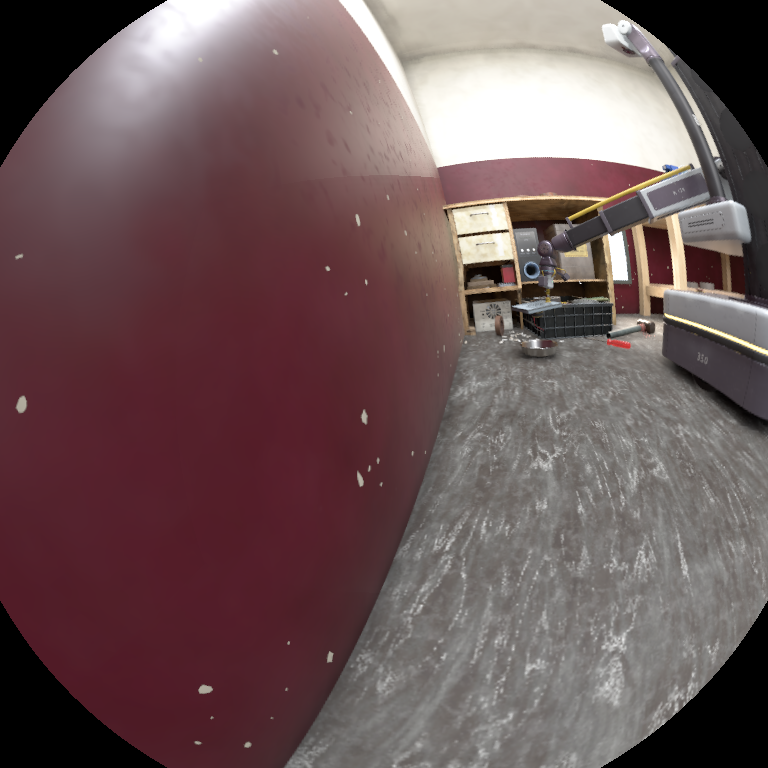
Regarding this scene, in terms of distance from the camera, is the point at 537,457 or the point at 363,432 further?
the point at 537,457

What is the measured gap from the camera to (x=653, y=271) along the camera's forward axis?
116.7cm

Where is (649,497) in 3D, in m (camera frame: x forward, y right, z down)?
(0.209, 0.365, 0.156)

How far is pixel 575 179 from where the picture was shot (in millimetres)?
1174

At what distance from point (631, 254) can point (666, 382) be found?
5.447ft

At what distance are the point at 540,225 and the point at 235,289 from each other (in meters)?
2.094

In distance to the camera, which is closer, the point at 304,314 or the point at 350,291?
the point at 304,314

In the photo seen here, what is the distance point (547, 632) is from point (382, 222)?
1.590ft

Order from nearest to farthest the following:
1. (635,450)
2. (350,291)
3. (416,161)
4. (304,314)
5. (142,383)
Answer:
1. (142,383)
2. (304,314)
3. (350,291)
4. (635,450)
5. (416,161)

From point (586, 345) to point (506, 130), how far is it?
178.6 centimetres

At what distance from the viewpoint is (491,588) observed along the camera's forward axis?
20.0 centimetres

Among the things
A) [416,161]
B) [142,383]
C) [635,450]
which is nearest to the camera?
[142,383]

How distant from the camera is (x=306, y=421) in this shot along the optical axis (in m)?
0.152

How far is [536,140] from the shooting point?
114.7cm

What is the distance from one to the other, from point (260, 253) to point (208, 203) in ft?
0.134

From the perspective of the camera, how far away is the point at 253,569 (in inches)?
3.80

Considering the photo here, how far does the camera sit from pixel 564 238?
655 millimetres

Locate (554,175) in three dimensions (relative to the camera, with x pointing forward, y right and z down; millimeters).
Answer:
(1229, 1248, -1527)

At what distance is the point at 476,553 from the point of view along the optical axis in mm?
248

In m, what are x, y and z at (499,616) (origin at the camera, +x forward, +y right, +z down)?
(0.166, 0.110, 0.220)

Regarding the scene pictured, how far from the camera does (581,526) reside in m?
0.228

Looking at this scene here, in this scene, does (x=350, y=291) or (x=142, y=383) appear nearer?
(x=142, y=383)

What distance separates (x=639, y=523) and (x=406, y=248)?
1.725 ft
